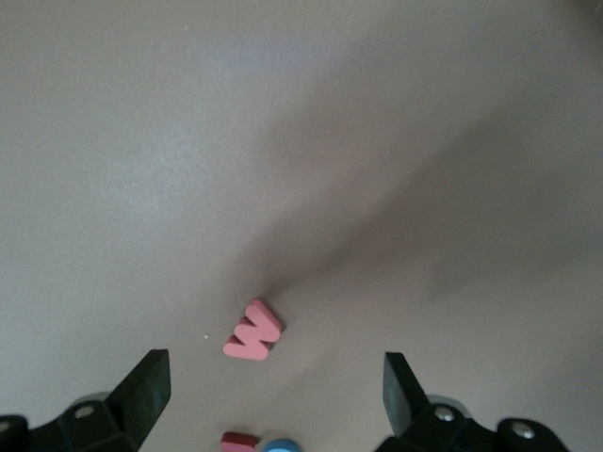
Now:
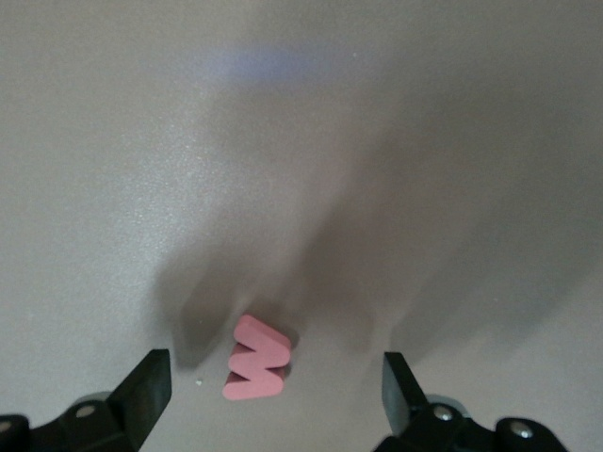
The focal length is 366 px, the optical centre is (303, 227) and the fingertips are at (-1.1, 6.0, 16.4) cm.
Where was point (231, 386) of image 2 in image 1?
[230, 346]
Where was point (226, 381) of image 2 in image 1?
[227, 341]
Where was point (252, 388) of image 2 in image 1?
[246, 351]
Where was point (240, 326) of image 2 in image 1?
[250, 306]
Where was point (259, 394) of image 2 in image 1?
[250, 357]
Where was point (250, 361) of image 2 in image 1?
[250, 332]
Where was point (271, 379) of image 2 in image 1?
[261, 348]
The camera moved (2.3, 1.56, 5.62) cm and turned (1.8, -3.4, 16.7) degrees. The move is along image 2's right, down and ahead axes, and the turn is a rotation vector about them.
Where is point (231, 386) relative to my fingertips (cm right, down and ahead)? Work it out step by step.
Same point in image 1: (230, 346)
Lens distortion: small
Corrected for the turn = (230, 346) rotated by (-1.8, 3.4, -16.7) degrees = (290, 371)
Shift in x = 290 − 231 = 59 px
Pixels from centre = 290 − 303 = -13 px
Depth = (focal length × move right − pixels from centre × move ahead) / shift = (366 × 2.3 − (-13) × 5.62) / 59 = (841.8 − (-73.06)) / 59 = 914.86 / 59 = 15.5 cm
Right of the camera = (x − centre x) × depth / focal length = (231 − 303) × 15.5 / 366 = -3.0 cm
Down from the camera = (y − centre y) × depth / focal length = (386 − 227) × 15.5 / 366 = 6.7 cm
From the fingertips = (right, down, depth) − fingertips = (-3.0, 6.7, 15.5) − (-1.1, 6.0, 16.4) = (-1.9, 0.7, -0.9) cm
Between the fingers? maybe
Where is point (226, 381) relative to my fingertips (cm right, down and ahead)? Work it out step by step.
Same point in image 1: (227, 341)
Lens distortion: small
Corrected for the turn = (227, 341) rotated by (-1.8, 3.4, -16.7) degrees = (286, 367)
Shift in x = 286 − 226 = 60 px
Pixels from centre = 286 − 303 = -17 px
Depth = (focal length × move right − pixels from centre × move ahead) / shift = (366 × 2.3 − (-17) × 5.62) / 60 = (841.8 − (-95.54)) / 60 = 937.34 / 60 = 15.6 cm
Right of the camera = (x − centre x) × depth / focal length = (226 − 303) × 15.6 / 366 = -3.3 cm
Down from the camera = (y − centre y) × depth / focal length = (381 − 227) × 15.6 / 366 = 6.6 cm
From the fingertips = (right, down, depth) − fingertips = (-3.3, 6.6, 15.6) − (-1.1, 6.0, 16.4) = (-2.2, 0.6, -0.8) cm
Between the fingers? maybe
